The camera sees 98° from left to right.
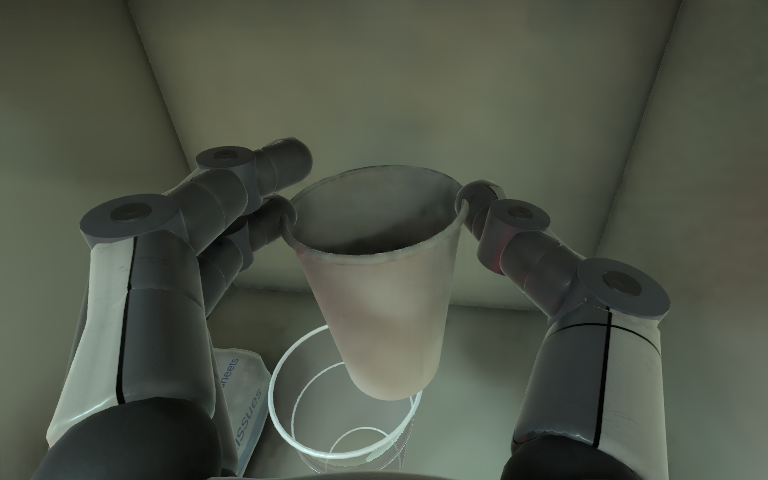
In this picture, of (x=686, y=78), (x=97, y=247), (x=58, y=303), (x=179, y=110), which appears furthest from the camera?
(x=179, y=110)

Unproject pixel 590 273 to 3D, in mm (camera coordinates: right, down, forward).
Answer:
(50, 8, 82)

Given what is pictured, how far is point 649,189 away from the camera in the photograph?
8.73 inches

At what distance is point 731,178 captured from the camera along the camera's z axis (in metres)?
0.158

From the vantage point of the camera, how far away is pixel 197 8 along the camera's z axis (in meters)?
0.247

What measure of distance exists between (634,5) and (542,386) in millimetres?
252

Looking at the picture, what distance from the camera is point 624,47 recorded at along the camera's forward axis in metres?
0.215

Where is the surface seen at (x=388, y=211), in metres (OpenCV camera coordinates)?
(0.002, -0.014, 0.166)

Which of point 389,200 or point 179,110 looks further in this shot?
point 179,110

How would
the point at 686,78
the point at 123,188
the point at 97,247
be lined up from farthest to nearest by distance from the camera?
the point at 123,188
the point at 686,78
the point at 97,247

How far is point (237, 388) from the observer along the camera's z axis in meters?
0.225

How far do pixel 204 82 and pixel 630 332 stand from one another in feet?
1.055

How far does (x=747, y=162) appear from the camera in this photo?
150 millimetres

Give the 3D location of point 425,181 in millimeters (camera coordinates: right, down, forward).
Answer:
(18, -26, 150)

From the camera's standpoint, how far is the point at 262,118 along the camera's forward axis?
283mm

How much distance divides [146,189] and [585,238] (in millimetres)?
371

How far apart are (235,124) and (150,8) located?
9.5 centimetres

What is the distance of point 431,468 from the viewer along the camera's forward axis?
22.5 centimetres

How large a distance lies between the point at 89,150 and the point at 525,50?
0.305m

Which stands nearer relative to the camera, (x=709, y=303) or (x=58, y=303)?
(x=709, y=303)

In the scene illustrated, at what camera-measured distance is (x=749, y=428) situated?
0.143m

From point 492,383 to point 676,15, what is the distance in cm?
27.7

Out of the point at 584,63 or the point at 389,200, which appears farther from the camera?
the point at 584,63
